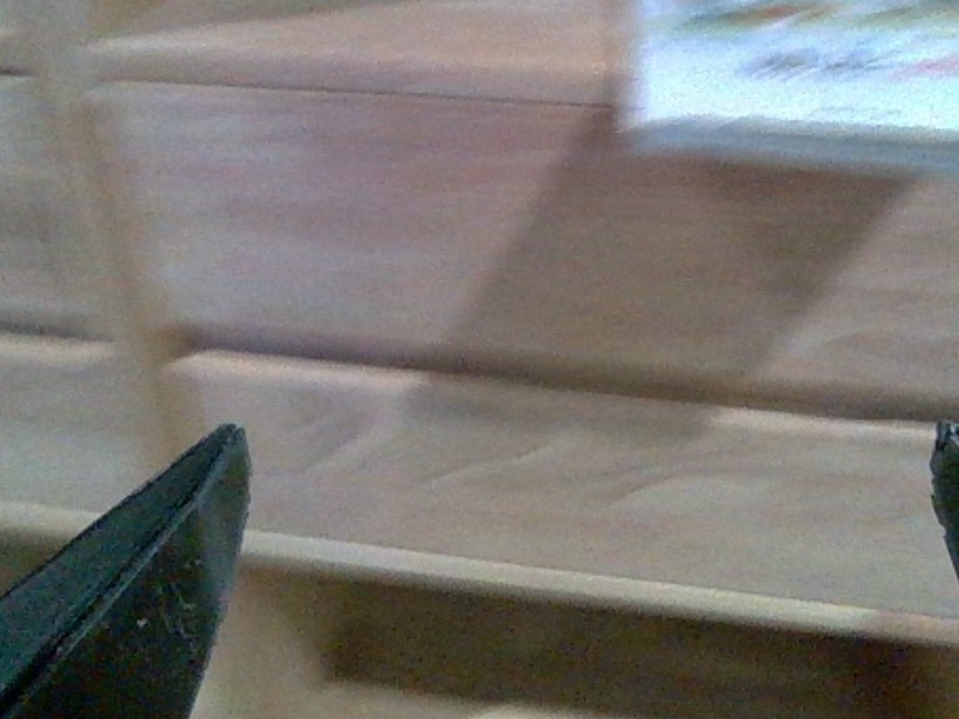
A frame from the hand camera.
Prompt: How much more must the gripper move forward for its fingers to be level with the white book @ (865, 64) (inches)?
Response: 9.2 inches

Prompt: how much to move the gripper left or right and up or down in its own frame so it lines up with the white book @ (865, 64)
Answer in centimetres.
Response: right by 12.2 centimetres; down by 2.1 centimetres

